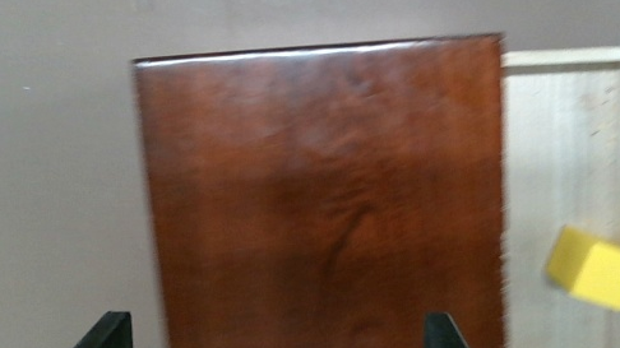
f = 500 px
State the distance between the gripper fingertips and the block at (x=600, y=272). 349 mm.
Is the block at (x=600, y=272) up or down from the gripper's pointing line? Down.
